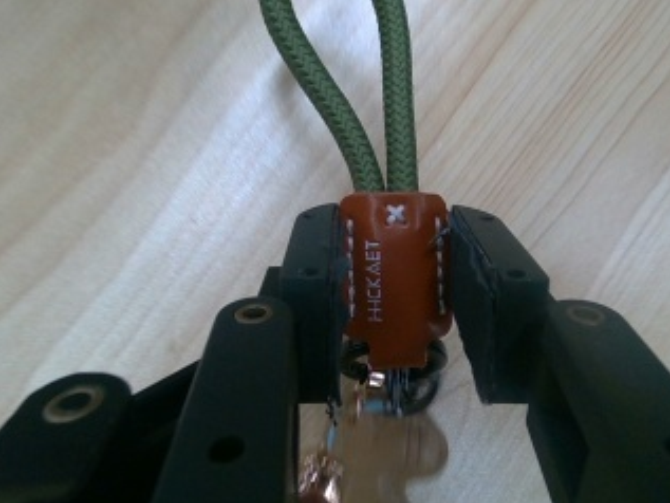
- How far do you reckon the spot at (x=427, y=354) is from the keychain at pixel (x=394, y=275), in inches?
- about 0.8 inches
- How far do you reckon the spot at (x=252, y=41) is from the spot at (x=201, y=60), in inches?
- about 0.6 inches
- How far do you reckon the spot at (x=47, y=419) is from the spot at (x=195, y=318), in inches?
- about 3.0 inches
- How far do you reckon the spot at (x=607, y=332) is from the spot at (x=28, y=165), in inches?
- about 5.8 inches
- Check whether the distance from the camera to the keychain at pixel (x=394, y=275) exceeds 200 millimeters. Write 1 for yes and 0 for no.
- 0
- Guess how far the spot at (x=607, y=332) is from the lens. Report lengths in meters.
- about 0.068 meters
